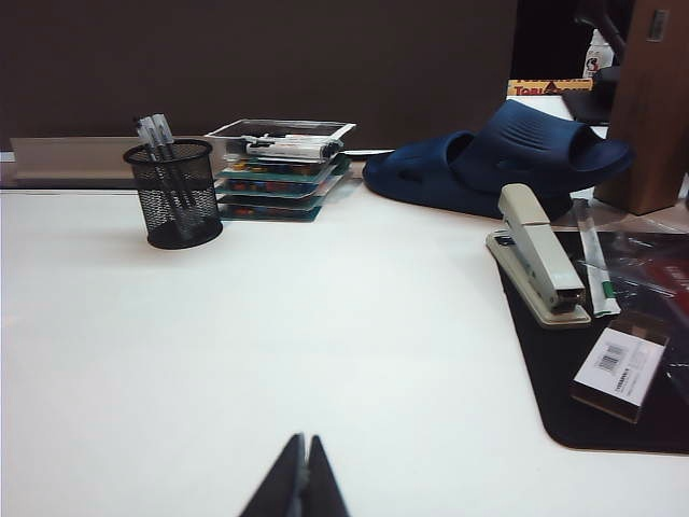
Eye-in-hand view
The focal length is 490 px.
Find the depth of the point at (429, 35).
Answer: 674 mm
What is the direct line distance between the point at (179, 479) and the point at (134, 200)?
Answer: 491 mm
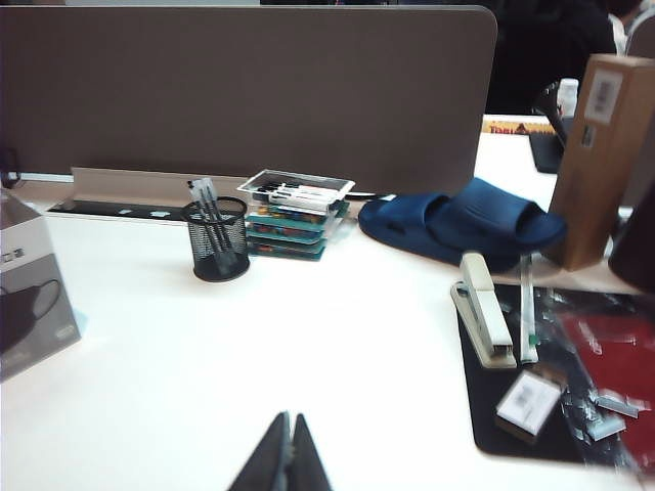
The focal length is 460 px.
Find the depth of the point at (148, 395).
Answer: 489 mm
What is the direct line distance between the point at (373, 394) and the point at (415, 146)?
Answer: 492 mm
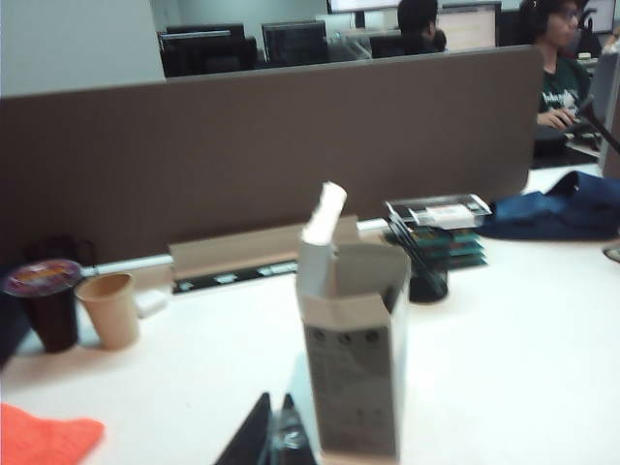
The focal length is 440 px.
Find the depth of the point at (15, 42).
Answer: 1129 mm
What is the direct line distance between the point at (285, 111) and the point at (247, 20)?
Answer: 4590 mm
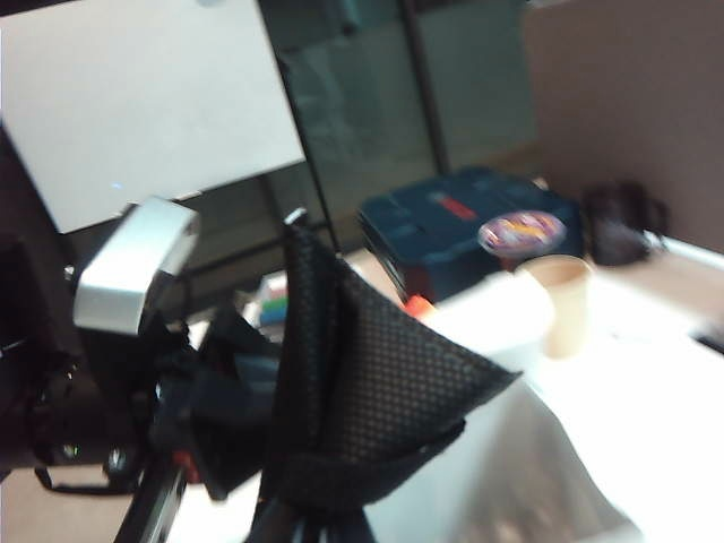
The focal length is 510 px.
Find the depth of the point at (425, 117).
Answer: 2967 mm
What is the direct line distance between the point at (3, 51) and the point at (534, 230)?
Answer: 2477 mm
